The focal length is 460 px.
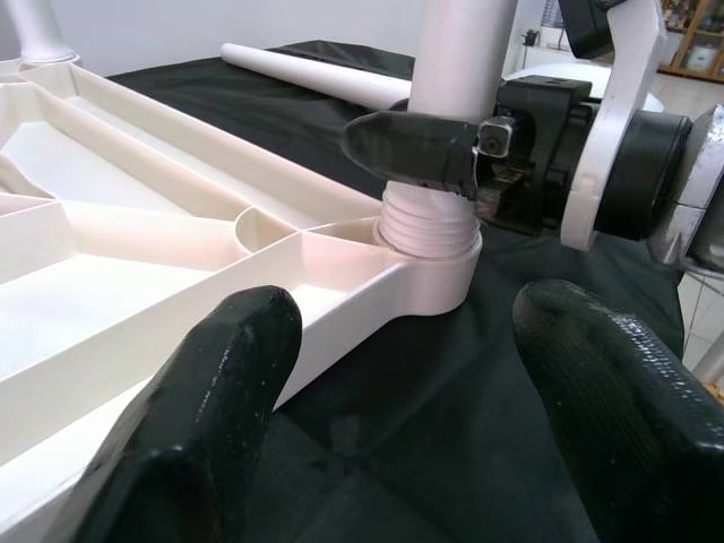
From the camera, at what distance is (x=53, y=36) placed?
1.418ft

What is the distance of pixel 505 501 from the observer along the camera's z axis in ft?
0.509

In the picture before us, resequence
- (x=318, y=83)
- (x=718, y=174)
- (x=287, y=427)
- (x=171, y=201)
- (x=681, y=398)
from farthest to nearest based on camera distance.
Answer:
(x=318, y=83), (x=171, y=201), (x=287, y=427), (x=718, y=174), (x=681, y=398)

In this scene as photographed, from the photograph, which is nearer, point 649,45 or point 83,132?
point 649,45

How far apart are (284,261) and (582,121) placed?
133 millimetres

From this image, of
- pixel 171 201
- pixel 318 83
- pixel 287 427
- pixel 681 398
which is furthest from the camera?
pixel 318 83

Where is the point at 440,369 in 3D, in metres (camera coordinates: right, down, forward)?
(0.035, 0.044, 0.203)

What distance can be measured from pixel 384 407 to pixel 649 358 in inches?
5.19

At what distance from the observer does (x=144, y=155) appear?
0.298m

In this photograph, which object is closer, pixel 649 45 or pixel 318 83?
pixel 649 45

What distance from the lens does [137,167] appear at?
30.7 centimetres

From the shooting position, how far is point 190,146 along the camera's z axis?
1.132 feet

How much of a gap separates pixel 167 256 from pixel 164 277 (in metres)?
0.013

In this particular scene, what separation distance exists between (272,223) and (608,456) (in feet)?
0.648

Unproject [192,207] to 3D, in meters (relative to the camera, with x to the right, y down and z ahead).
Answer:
(-0.102, -0.038, 0.277)

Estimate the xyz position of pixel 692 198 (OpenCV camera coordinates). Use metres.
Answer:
(0.105, -0.023, 0.143)

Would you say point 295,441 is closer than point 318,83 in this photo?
Yes

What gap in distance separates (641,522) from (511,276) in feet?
0.701

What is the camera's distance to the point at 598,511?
0.222 ft

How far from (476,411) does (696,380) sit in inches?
5.21

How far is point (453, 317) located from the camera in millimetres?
231

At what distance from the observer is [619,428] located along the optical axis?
6.5cm

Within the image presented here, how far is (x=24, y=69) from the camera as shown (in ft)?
1.370
